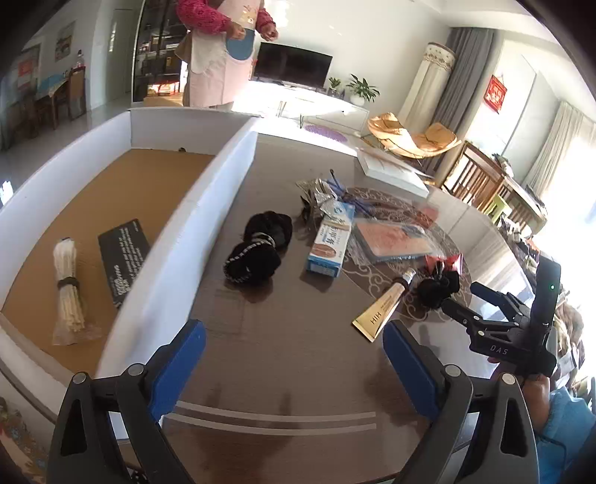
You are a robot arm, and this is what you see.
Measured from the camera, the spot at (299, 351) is 21.6 cm away.
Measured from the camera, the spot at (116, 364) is 8.1 cm away.
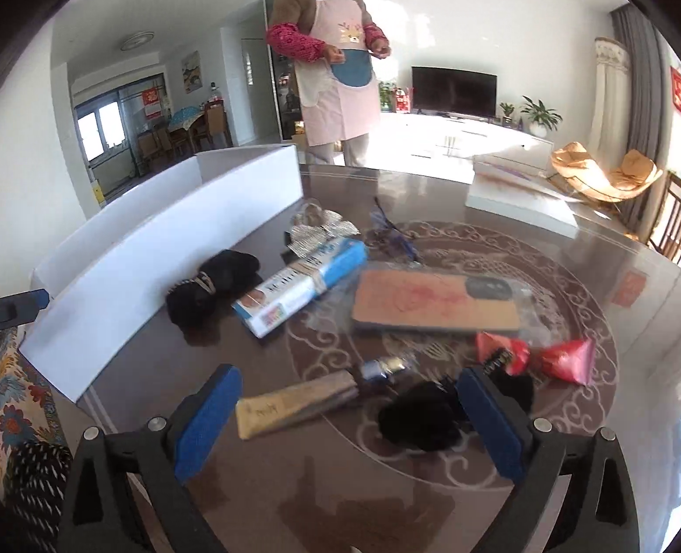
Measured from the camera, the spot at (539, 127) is 185.1 cm away.
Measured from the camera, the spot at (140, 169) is 351.3 cm away.
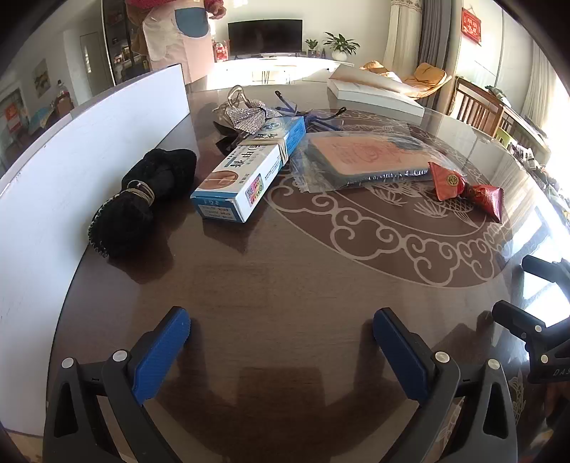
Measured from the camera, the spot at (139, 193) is 13.7 cm away.
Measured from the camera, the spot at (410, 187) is 18.7 cm away.
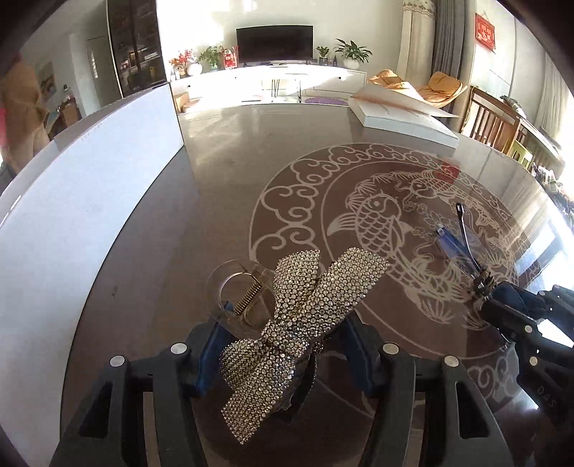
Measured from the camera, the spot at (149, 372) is 6.1 cm away.
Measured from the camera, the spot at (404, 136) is 30.7 cm away.
